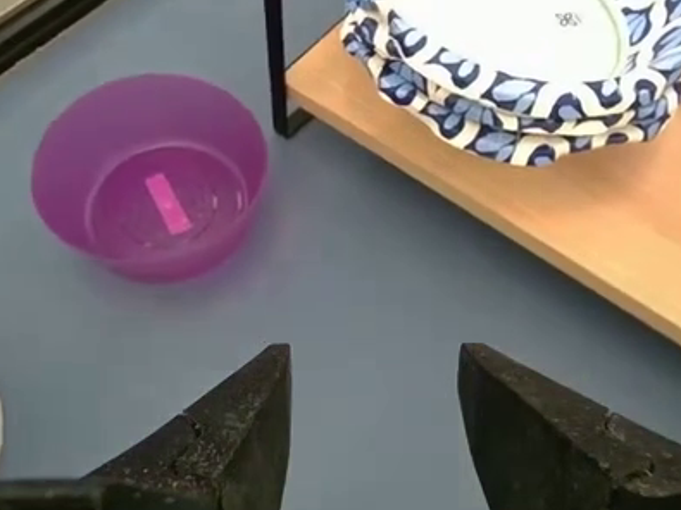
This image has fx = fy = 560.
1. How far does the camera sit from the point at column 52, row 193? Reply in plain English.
Its depth is about 30.1 cm.
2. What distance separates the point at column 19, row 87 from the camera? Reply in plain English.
37.2 cm from the camera.
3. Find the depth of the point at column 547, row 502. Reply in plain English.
Its depth is about 7.2 cm.
